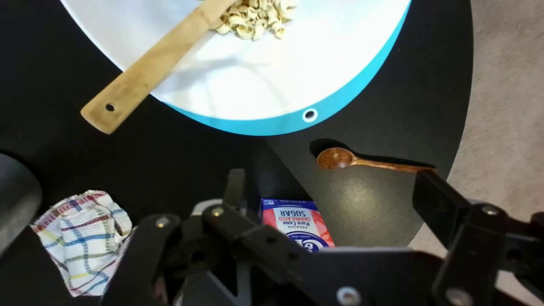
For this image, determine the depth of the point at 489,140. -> 148.6 cm.
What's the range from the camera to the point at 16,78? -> 39.1 cm.
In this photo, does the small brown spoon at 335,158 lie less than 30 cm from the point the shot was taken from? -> Nope.
